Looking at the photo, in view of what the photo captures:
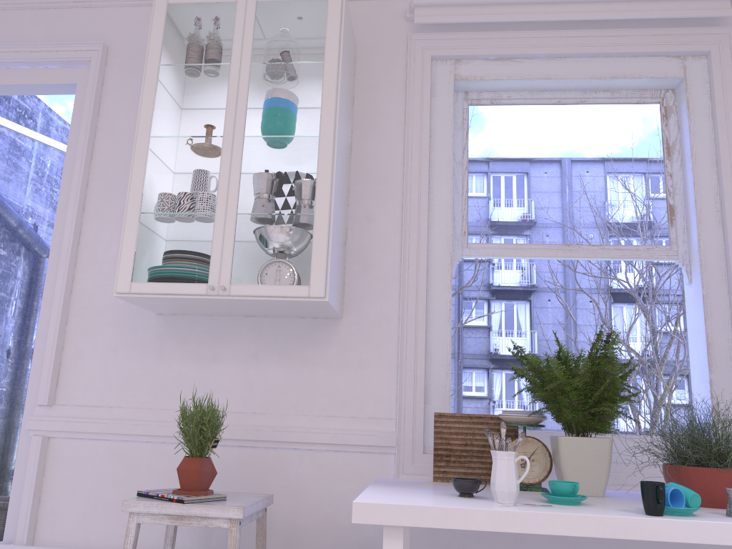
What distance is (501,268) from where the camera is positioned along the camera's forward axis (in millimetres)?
6062

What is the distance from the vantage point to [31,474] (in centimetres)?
264

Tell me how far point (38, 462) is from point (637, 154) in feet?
9.58

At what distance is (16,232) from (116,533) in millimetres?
1994

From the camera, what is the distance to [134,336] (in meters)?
2.76

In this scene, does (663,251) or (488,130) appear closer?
(663,251)

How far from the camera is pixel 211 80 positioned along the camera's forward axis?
2.56 m

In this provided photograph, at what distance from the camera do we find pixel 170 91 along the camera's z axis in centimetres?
257

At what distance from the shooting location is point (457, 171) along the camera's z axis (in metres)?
2.93

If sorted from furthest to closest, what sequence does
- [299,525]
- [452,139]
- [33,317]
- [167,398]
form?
[33,317], [452,139], [167,398], [299,525]

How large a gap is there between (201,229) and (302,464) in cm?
102

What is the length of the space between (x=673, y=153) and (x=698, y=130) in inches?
5.4

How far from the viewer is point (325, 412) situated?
103 inches

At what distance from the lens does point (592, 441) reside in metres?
1.92

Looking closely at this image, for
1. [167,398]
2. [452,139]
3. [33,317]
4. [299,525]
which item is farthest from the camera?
[33,317]

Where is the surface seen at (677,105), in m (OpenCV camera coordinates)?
(1.43, -0.77, 2.90)

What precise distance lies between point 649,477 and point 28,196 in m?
3.59

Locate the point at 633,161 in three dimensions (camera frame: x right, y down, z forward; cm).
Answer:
(122, -51, 288)

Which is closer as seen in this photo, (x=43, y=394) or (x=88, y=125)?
(x=43, y=394)

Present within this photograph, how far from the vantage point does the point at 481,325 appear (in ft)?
19.5

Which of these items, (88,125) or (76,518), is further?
(88,125)

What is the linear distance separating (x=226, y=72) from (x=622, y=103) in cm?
180

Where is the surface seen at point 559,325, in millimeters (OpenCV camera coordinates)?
(1795, 475, 5886)
